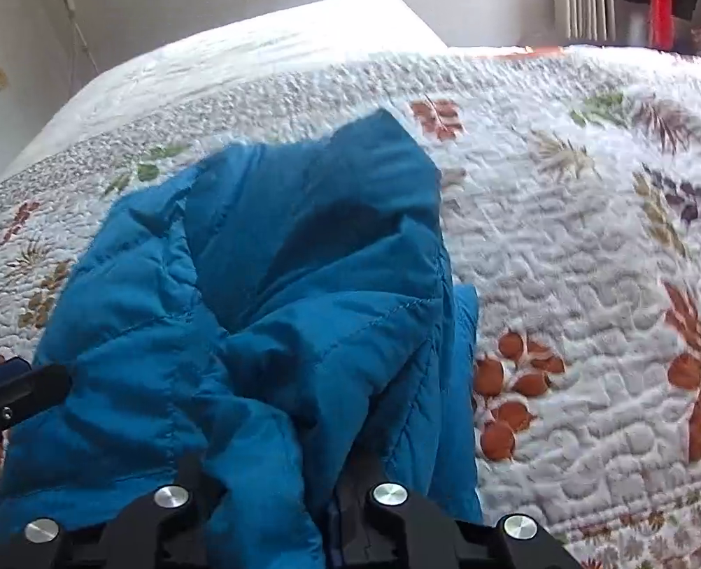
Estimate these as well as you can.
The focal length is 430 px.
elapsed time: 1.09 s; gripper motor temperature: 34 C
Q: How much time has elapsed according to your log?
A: 1.09 s
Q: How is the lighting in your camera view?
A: The scene is lit by daylight, with the far side of the bed looking very bright.
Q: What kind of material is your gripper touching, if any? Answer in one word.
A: Fabric
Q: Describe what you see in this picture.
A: A blue quilted piece of fabric lies bunched up on a bed with a white, leaf-patterned cover, with black gripper parts at the bottom edge.
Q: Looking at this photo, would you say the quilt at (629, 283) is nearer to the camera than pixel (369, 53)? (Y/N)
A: Y
